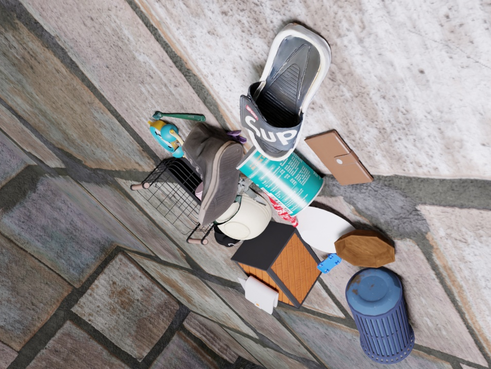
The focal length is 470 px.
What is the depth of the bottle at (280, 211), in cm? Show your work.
Opposite edges: (267, 197), (298, 222)
Actual size across the line of sight ≈ 8.6 cm
Apparent size = √((298 − 267)² + (222 − 197)²) = 40 px
Distance from the camera = focal length × actual size / apparent size = 470 × 8.6 / 40 = 101.0 cm
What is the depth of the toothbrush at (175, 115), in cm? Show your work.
Opposite edges: (152, 115), (205, 117)
Actual size across the line of sight ≈ 12.2 cm
Apparent size = √((205 − 152)² + (117 − 115)²) = 53 px
Distance from the camera = focal length × actual size / apparent size = 470 × 12.2 / 53 = 108.2 cm
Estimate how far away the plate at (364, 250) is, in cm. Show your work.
Opposite edges: (335, 248), (394, 248)
Actual size across the line of sight ≈ 12.6 cm
Apparent size = 394 − 335 = 59 px
Distance from the camera = focal length × actual size / apparent size = 470 × 12.6 / 59 = 100.4 cm
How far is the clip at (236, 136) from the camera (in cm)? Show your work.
Opposite edges: (229, 130), (245, 142)
Actual size across the line of sight ≈ 4.3 cm
Apparent size = √((245 − 229)² + (142 − 130)²) = 20 px
Distance from the camera = focal length × actual size / apparent size = 470 × 4.3 / 20 = 101.0 cm
